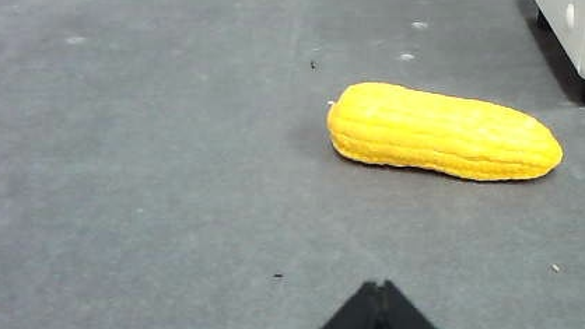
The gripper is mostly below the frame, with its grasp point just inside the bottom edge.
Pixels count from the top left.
If I wanted my jaws lined up with the corn cob at pixel column 444, row 132, how far would I slide sideways?
A) 4 cm left
B) 4 cm right
Answer: B) 4 cm right
What's the approach-axis offset to the corn cob at pixel column 444, row 132 from the fingertips?
A) 15 cm
B) 23 cm
C) 10 cm
D) 7 cm
Answer: B) 23 cm
